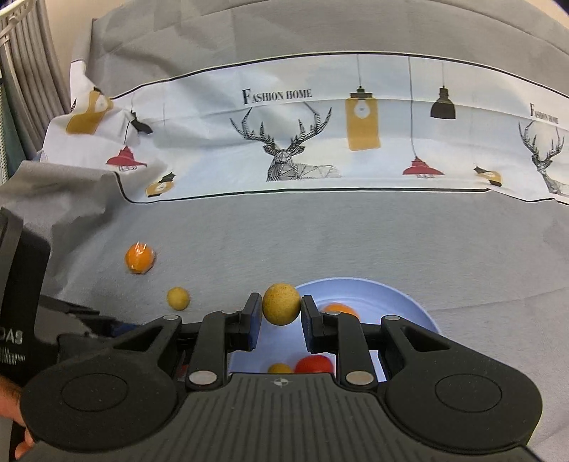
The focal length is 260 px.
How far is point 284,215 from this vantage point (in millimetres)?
380

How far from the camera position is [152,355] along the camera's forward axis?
0.06m

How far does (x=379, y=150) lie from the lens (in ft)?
1.51

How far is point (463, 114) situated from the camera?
0.40 m

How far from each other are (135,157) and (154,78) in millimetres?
175

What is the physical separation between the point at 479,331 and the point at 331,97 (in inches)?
17.54

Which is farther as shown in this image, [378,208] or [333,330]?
[378,208]

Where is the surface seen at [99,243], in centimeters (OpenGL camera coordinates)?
(-31.1, -1.0, -37.4)

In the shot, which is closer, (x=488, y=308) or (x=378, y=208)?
(x=488, y=308)

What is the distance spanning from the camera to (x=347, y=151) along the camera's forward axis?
47.0 centimetres

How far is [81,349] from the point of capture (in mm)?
121

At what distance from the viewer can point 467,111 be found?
0.39m

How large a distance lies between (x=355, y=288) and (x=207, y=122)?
0.41 metres

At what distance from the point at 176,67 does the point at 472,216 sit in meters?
0.59

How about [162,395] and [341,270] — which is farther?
[341,270]

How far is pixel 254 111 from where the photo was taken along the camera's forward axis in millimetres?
462

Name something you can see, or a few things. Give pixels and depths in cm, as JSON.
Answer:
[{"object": "round yellow fruit", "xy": [281, 302], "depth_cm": 13.8}, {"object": "light blue plate", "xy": [391, 295], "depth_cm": 25.1}]

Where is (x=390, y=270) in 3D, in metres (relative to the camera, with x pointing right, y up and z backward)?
(0.129, -0.039, -0.297)
